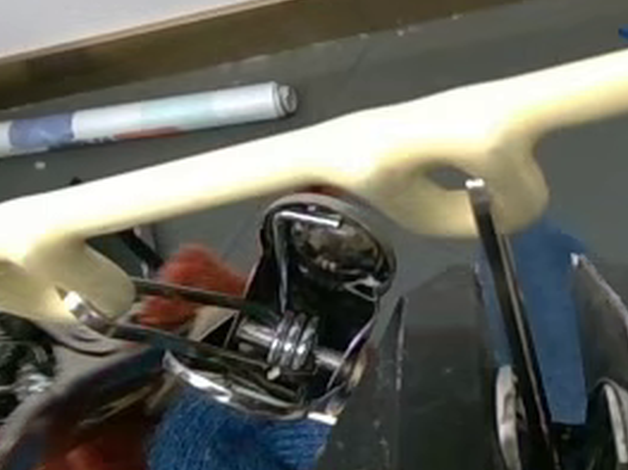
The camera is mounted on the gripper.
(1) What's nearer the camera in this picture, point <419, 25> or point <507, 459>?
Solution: Point <507, 459>
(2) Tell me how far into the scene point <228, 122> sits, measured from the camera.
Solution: 46.3 inches
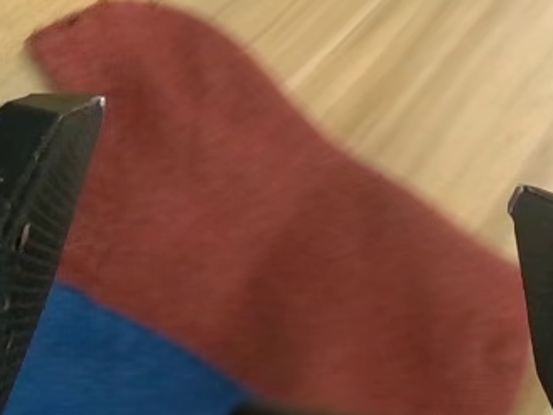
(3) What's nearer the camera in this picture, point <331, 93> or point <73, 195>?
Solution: Point <73, 195>
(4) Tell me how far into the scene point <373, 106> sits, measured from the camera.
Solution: 9.7 inches
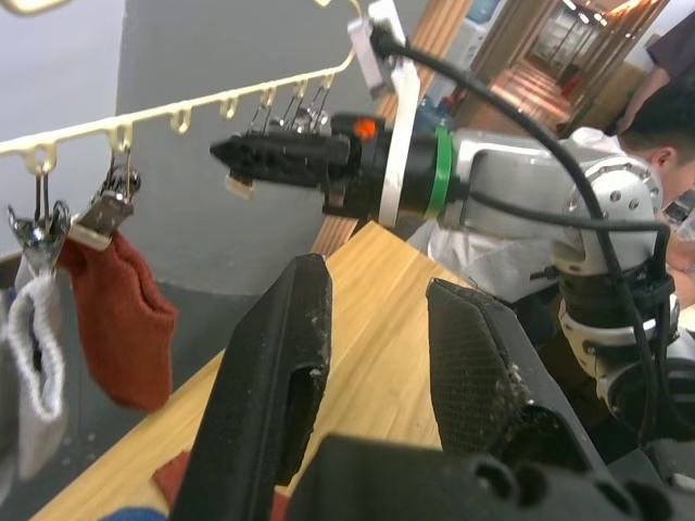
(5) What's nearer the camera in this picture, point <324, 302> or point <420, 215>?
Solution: Point <324, 302>
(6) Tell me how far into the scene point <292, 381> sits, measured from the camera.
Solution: 2.5 inches
